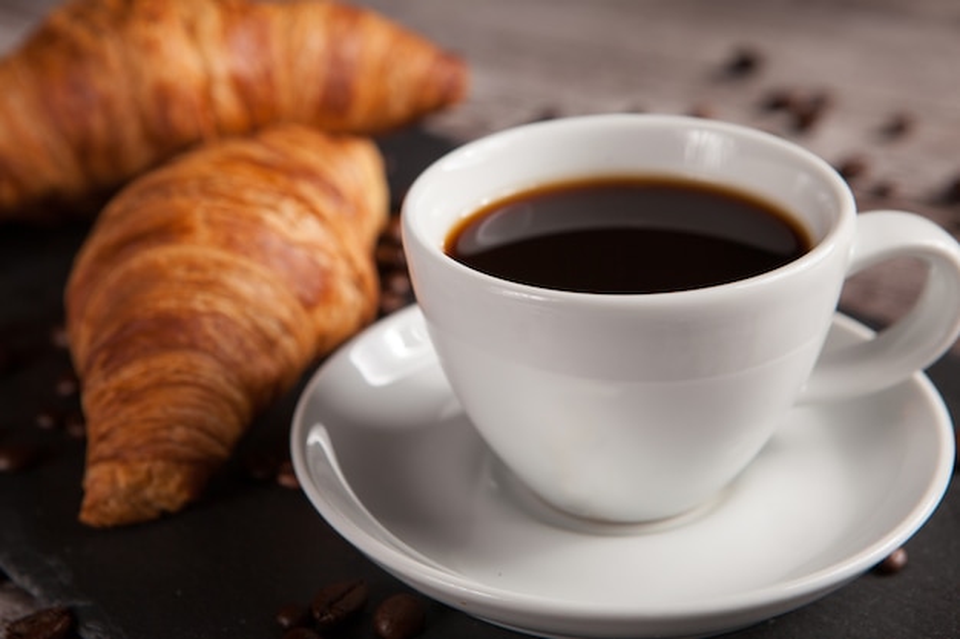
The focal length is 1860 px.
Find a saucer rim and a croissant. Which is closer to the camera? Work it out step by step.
Saucer rim: pixel (621, 616), depth ≈ 30.9 cm
Croissant: pixel (213, 305), depth ≈ 42.7 cm
Compare the depths: 30.9 < 42.7
Closer to the camera: saucer rim
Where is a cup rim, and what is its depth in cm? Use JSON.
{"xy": [629, 120], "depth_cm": 38.2}
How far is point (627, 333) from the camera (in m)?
0.325
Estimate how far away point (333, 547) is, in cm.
37.6
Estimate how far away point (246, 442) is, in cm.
42.2
